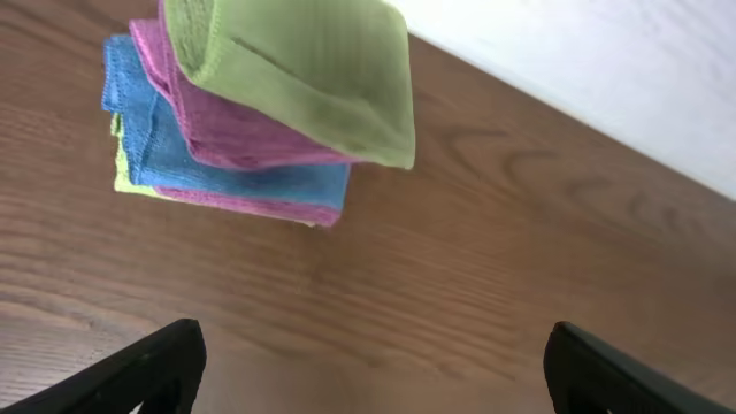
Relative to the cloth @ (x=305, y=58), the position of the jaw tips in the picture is lower.
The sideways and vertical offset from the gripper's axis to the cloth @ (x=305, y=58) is 0.03 m to the left and 0.06 m up.
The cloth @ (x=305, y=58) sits 0.16 m from the gripper's fingertips.
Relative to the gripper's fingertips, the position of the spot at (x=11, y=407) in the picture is lower.
